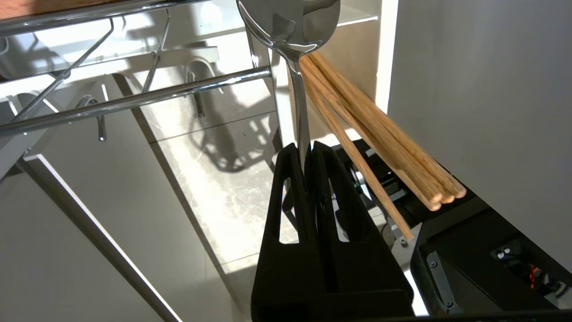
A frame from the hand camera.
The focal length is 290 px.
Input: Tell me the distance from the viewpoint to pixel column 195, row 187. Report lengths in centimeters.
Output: about 90.6 centimeters
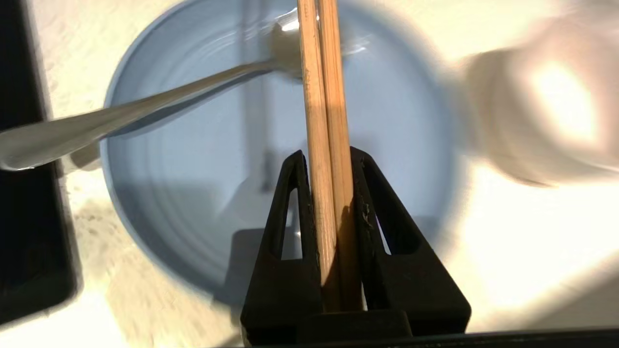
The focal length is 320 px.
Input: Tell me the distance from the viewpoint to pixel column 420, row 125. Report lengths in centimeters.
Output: about 20.2 centimeters
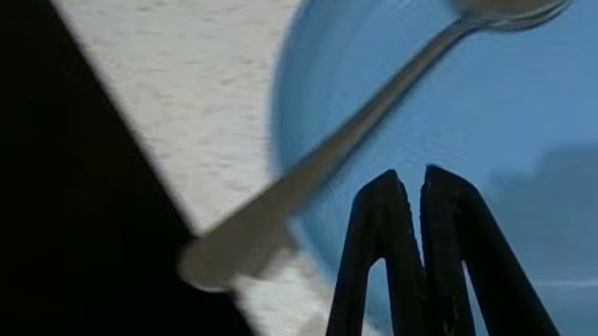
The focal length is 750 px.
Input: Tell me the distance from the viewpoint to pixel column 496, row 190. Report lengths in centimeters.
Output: about 24.7 centimeters
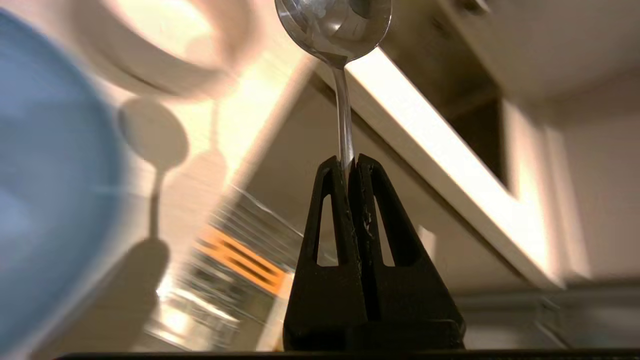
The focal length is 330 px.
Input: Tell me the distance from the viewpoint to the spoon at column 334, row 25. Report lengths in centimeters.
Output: about 13.5 centimeters
